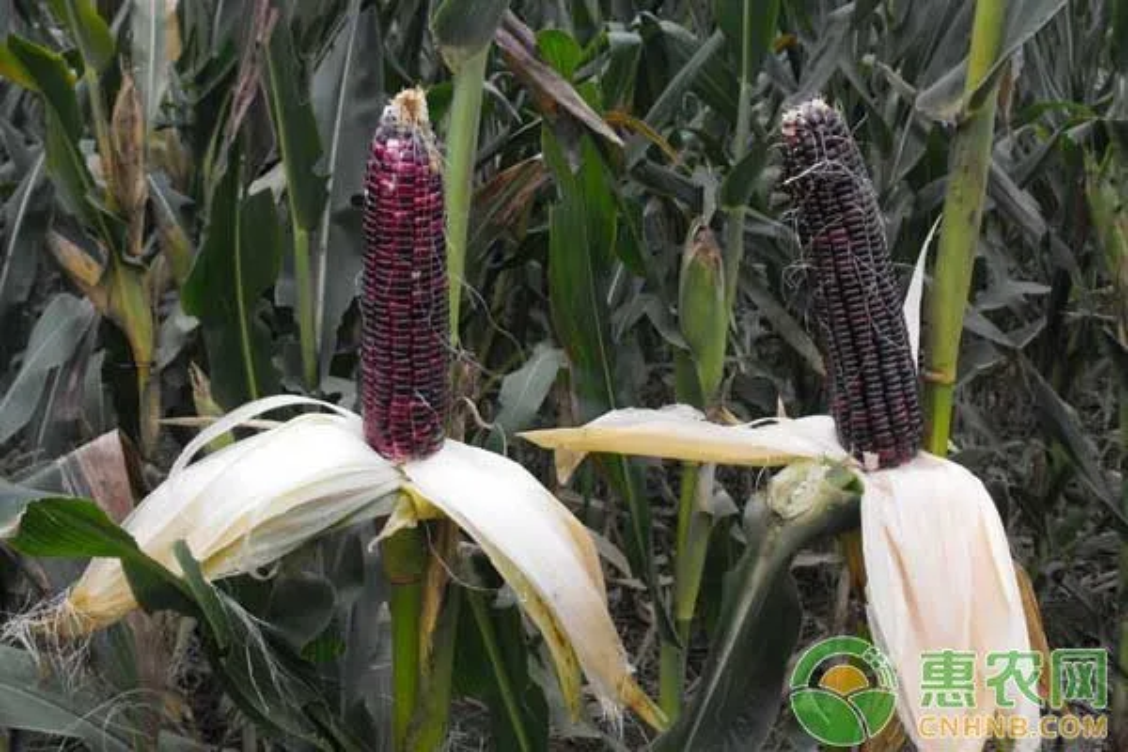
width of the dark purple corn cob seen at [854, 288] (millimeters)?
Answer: 42
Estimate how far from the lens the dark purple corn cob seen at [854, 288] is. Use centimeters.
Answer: 104.8
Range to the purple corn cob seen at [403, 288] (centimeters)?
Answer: 99.7
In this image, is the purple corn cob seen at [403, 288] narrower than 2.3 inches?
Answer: Yes
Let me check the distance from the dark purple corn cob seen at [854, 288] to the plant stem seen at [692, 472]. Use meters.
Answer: 0.295
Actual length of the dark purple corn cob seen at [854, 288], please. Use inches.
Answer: 7.7
